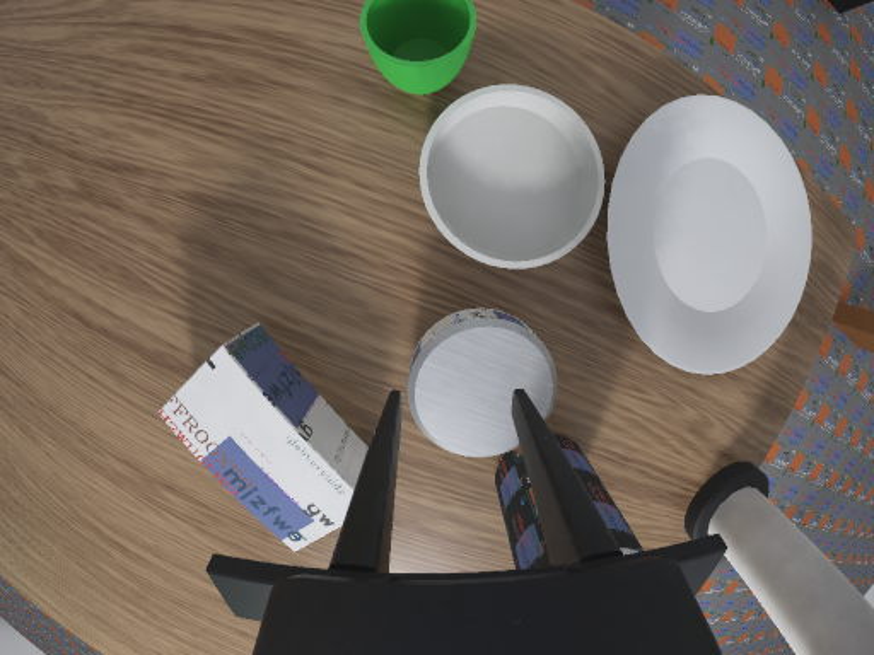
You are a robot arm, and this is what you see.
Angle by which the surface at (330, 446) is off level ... 90 deg
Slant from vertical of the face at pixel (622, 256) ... 69 deg
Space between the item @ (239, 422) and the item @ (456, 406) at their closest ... 0.05 m
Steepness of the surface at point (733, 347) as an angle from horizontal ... 22 deg
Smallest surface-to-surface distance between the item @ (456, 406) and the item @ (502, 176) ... 0.03 m
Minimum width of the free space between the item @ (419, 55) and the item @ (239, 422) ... 0.16 m
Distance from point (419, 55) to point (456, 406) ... 0.21 m
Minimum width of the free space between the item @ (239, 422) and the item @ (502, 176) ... 0.12 m
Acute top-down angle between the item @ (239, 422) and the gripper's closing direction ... 52 deg
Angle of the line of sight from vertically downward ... 14 deg
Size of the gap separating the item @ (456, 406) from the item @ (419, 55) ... 0.12 m
